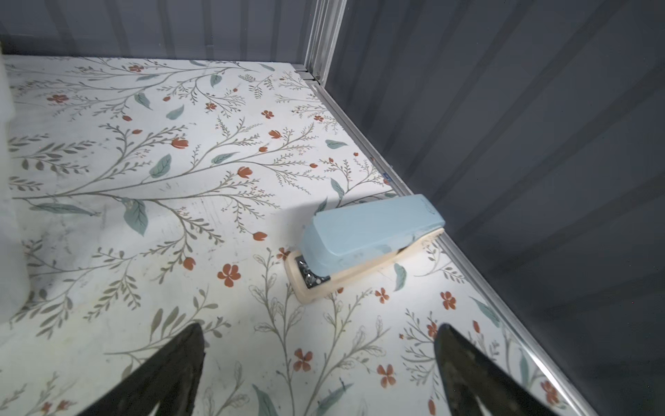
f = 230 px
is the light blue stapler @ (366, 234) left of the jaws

Nope

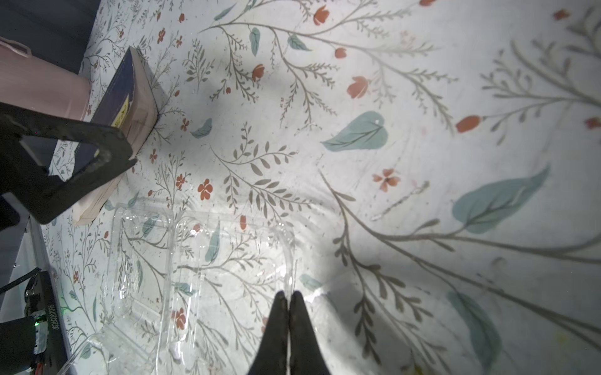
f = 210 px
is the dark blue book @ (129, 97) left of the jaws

Yep

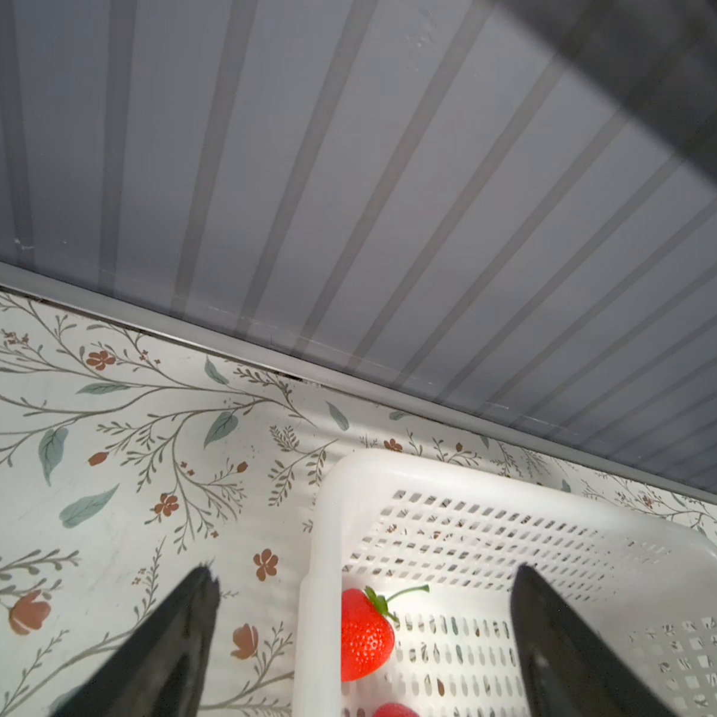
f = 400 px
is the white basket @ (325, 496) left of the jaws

Yep

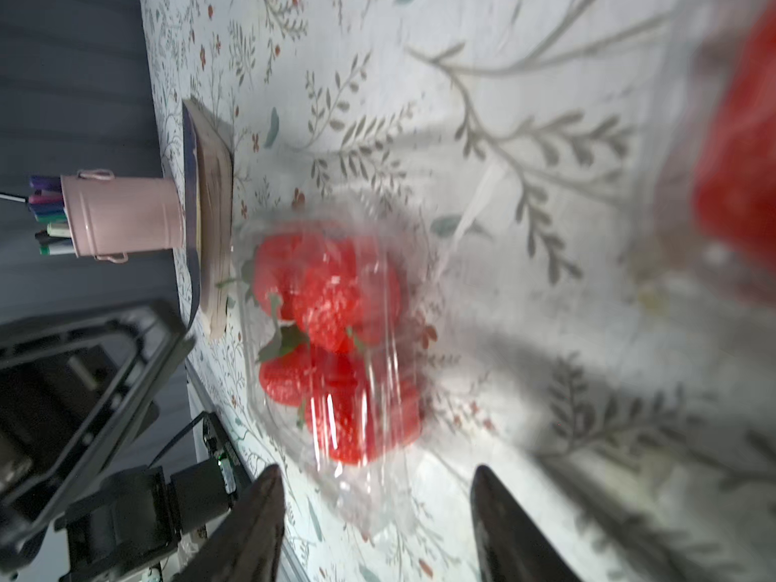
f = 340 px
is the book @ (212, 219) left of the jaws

Yep

